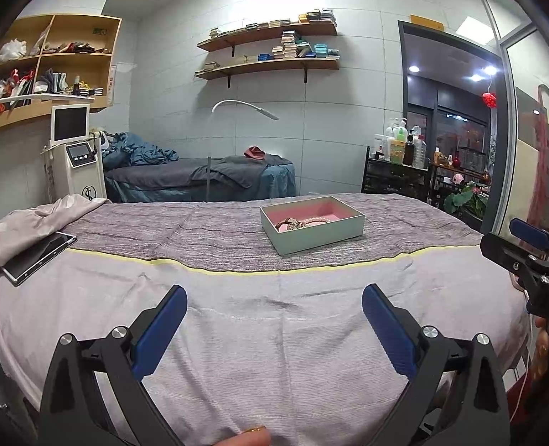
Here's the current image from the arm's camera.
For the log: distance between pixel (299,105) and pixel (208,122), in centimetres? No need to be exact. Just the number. 87
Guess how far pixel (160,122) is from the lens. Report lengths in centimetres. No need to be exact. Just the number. 202
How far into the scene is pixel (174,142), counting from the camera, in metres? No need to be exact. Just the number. 2.02
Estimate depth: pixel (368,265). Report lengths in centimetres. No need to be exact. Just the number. 36
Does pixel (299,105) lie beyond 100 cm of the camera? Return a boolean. True
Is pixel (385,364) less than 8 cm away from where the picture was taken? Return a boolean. False
